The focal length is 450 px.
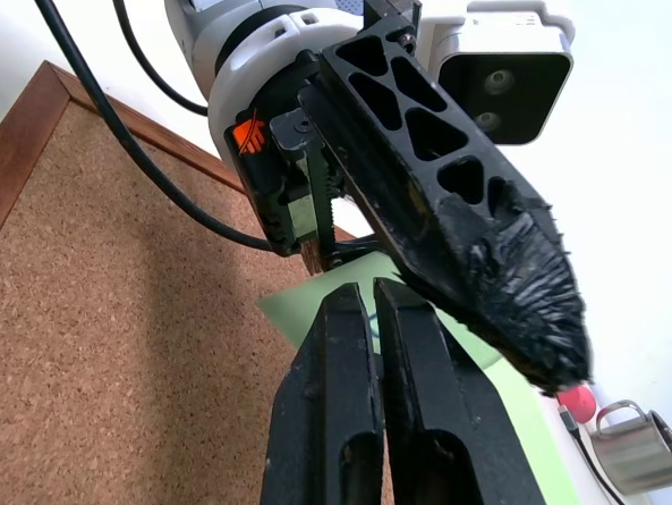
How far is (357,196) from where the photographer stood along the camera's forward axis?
0.09 meters

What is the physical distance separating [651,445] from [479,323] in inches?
20.54

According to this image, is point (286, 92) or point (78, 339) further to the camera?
point (78, 339)

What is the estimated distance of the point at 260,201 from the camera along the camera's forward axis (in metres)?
0.12

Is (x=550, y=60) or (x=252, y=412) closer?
(x=550, y=60)

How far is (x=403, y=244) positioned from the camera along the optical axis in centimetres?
7.8

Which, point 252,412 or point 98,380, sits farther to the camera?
point 252,412

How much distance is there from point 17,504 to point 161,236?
118mm

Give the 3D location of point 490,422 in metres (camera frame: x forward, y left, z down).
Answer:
(0.061, -0.021, 0.023)

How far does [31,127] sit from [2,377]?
0.11m

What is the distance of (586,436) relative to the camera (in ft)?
1.65

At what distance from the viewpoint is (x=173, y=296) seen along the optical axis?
19.6cm

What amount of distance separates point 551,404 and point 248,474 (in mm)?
411

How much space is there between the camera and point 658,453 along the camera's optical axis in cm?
45.1

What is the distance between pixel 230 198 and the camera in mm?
258

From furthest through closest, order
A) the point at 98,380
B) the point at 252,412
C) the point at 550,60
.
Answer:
the point at 252,412, the point at 98,380, the point at 550,60

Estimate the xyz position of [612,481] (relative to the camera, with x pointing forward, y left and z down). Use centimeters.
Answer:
(47.3, -29.1, 24.2)

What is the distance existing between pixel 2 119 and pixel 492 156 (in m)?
0.20

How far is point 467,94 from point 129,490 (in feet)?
0.54

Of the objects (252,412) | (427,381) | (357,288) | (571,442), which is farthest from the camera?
(571,442)

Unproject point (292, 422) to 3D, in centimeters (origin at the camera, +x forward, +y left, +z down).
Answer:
(6.2, 0.6, 2.4)

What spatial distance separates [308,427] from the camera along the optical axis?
0.06 metres

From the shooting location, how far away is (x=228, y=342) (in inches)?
8.07
